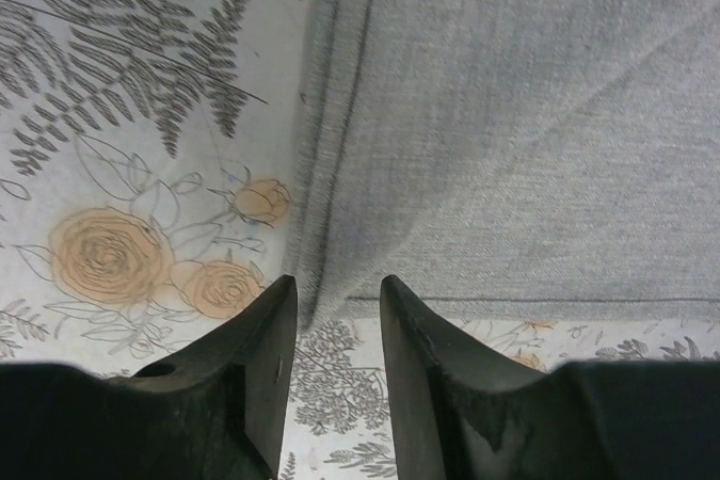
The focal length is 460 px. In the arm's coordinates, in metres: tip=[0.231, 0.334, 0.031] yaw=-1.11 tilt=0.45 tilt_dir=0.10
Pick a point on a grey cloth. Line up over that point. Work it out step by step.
Grey cloth: at (544, 164)
Going straight down, the gripper lands at: (326, 246)
Gap right in the image ≈ 0.083 m
Gap up in the image ≈ 0.028 m
Image right, in the arm's axes = (cos(yaw), sin(yaw)) = (cos(-1.11), sin(-1.11)) = (0.445, -0.896)
Image up, in the arm's axes = (-sin(yaw), cos(yaw)) = (0.896, 0.445)
Move = gap right × image right + gap up × image up = 0.083 × (0.445, -0.896) + 0.028 × (0.896, 0.445) = (0.062, -0.062) m
Target = tip + move = (0.231, 0.334) + (0.062, -0.062) = (0.293, 0.272) m
Distance to move = √(0.062² + (-0.062)²) = 0.088 m
Lined up before moving (within 0.02 m)? 0.088 ≥ 0.02, so no
